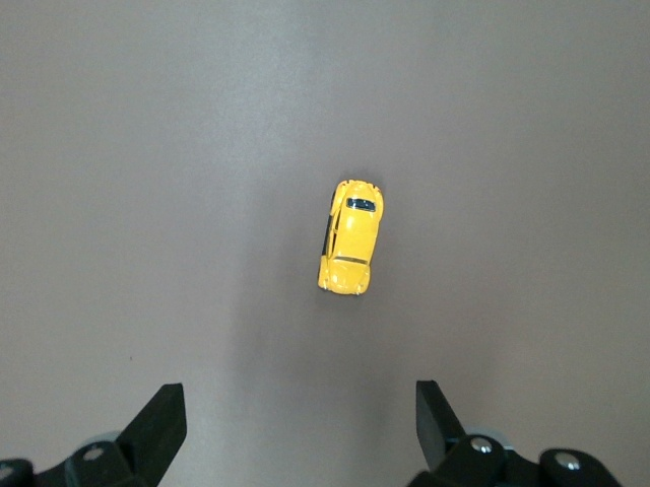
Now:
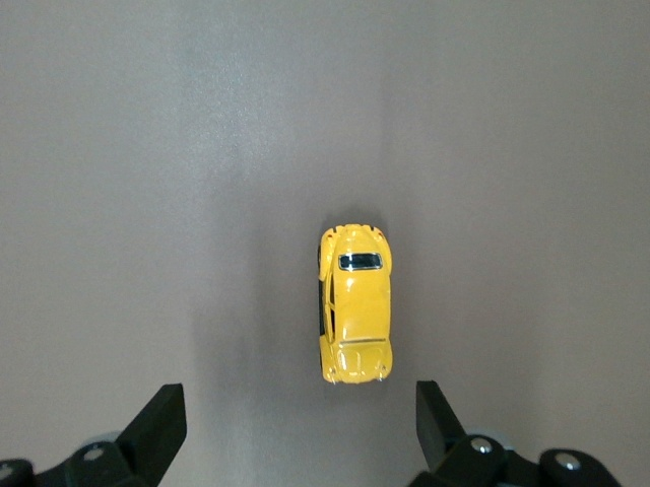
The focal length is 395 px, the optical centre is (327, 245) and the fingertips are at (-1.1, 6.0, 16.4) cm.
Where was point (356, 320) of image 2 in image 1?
[349, 243]
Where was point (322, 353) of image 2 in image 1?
[321, 267]
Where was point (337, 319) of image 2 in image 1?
[337, 240]
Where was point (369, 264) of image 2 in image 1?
[366, 207]
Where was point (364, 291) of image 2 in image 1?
[359, 224]
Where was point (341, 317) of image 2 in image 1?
[340, 238]
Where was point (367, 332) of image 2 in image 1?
[355, 253]
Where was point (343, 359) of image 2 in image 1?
[335, 273]
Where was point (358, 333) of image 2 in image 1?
[348, 253]
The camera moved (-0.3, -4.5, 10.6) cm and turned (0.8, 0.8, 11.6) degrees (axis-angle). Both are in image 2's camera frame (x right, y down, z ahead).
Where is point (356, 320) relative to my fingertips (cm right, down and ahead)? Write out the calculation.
In image 1: (349, 243)
Lens distortion: small
Corrected for the turn = (349, 243) rotated by (-0.8, -0.8, -11.6) degrees = (343, 245)
Shift in y = 245 - 320 = -75 px
Pixels from centre = 245 - 245 = 0 px
Depth = (focal length · move down - pixels from centre · move ahead) / shift = (395 · (-4.5) - 0 · 10.6) / (-75) = (-1777.5 - 0) / (-75) = -1777.5 / (-75) = 23.7 cm
Right of the camera = (x - centre x) · depth / focal length = (356 - 327) · 23.7 / 395 = 1.7 cm
Down from the camera = (y - centre y) · depth / focal length = (320 - 245) · 23.7 / 395 = 4.5 cm
Offset = (right, down, depth) - fingertips = (1.7, 4.5, 23.7) - (-1.1, 6.0, 16.4) = (2.8, -1.5, 7.3) cm
Between the fingers? no
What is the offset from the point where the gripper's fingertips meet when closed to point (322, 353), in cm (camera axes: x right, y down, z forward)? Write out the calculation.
In image 1: (321, 267)
Lens distortion: small
Corrected for the turn = (321, 267) rotated by (-0.8, -0.8, -11.6) degrees = (321, 274)
Shift in y = 274 - 353 = -79 px
Pixels from centre = 274 - 245 = 29 px
Depth = (focal length · move down - pixels from centre · move ahead) / shift = (395 · (-4.5) - 29 · 10.6) / (-79) = (-1777.5 - 307.4) / (-79) = -2084.9 / (-79) = 26.4 cm
Right of the camera = (x - centre x) · depth / focal length = (322 - 327) · 26.4 / 395 = -0.3 cm
Down from the camera = (y - centre y) · depth / focal length = (353 - 245) · 26.4 / 395 = 7.2 cm
Offset = (right, down, depth) - fingertips = (-0.3, 7.2, 26.4) - (-1.1, 6.0, 16.4) = (0.8, 1.2, 10.0) cm
Between the fingers? no
